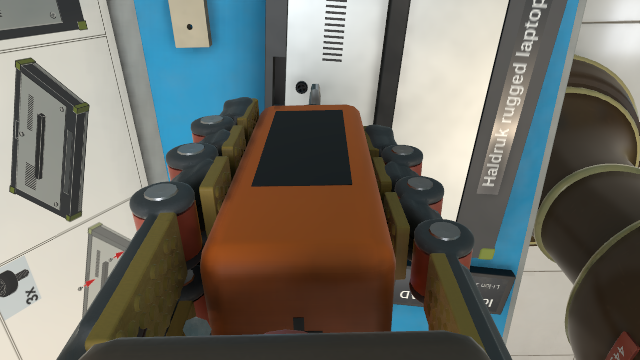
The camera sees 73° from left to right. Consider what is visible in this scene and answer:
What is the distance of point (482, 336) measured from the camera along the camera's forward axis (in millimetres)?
81

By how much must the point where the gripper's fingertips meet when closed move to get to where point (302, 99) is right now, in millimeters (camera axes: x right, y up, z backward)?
(-9, 55, -157)

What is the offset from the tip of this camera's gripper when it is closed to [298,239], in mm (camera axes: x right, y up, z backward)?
(-1, -17, 79)

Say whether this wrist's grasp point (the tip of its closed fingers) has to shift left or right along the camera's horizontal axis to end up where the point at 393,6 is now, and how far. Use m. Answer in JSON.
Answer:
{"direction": "right", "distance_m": 0.053}

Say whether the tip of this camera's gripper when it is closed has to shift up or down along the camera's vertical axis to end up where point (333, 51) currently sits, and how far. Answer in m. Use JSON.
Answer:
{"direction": "up", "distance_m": 0.087}

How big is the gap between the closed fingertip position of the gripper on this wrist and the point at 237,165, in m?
0.040

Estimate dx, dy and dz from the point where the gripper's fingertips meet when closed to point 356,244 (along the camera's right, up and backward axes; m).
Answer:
(0.011, -0.018, 0.080)

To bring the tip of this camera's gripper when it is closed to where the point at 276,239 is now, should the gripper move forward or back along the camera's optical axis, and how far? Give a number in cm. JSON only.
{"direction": "back", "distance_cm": 7.8}

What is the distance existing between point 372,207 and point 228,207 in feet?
0.113

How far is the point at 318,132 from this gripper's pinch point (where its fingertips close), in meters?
0.025

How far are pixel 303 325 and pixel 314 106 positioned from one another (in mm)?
102

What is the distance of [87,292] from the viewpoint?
36.0 centimetres

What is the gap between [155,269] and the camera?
0.083m

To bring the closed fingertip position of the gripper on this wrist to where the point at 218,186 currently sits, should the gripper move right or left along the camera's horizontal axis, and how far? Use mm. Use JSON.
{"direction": "left", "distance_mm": 23}

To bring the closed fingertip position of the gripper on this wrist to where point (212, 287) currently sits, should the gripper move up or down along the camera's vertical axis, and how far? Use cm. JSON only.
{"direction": "down", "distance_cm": 2.7}

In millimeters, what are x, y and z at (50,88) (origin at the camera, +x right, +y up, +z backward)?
(-187, 64, -301)

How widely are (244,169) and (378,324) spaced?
5.6cm

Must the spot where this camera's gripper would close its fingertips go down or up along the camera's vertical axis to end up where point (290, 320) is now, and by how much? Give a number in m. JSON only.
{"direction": "down", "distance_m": 0.035}

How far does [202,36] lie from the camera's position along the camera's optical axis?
12.92 inches

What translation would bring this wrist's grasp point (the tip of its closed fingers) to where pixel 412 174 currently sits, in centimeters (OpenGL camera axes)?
(3.5, -0.3, 2.3)
